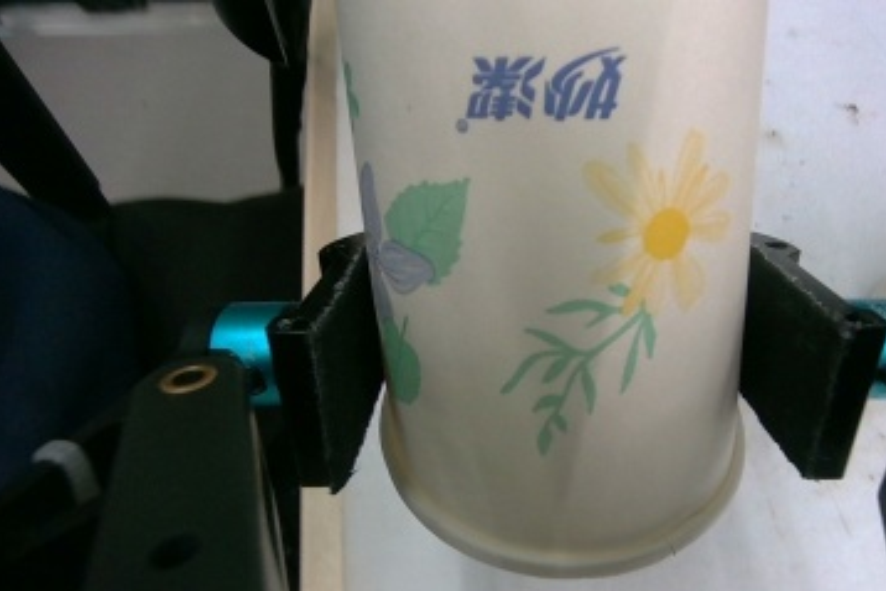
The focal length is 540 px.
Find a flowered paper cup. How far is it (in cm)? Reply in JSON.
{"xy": [555, 117], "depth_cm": 6.4}
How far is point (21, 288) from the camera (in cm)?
24.4
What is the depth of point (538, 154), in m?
0.065
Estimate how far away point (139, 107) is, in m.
1.108
